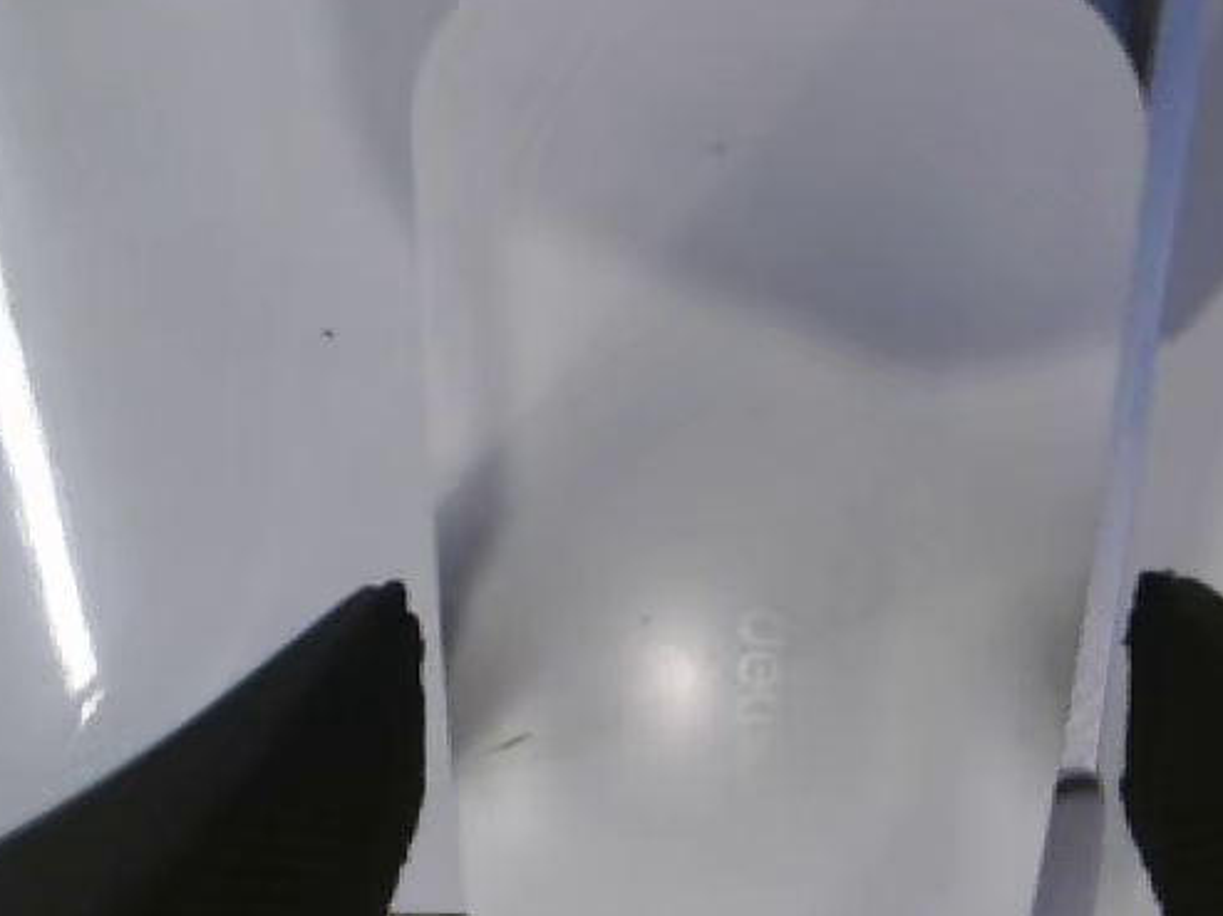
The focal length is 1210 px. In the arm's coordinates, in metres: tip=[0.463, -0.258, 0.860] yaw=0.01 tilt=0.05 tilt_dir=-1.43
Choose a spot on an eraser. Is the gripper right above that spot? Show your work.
Eraser: at (777, 472)
Going straight down, the gripper lands at: (771, 656)
Offset right in the picture ~ 0.000 m
Offset up in the picture ~ 0.022 m
Picture right, in the arm's axes = (cos(yaw), sin(yaw)) = (cos(0.01), sin(0.01)) = (1.000, 0.010)
Picture up, in the arm's axes = (-sin(yaw), cos(yaw)) = (-0.010, 1.000)
Move = offset right * picture right + offset up * picture up = 0.000 * (1.000, 0.010) + 0.022 * (-0.010, 1.000) = (0.000, 0.022) m
Target = tip + move = (0.463, -0.258) + (0.000, 0.022) = (0.463, -0.236) m
Length of the move = sqrt(0.000**2 + 0.022**2) = 0.022 m
Lined up (within 0.02 m)? 0.022 >= 0.02, so no
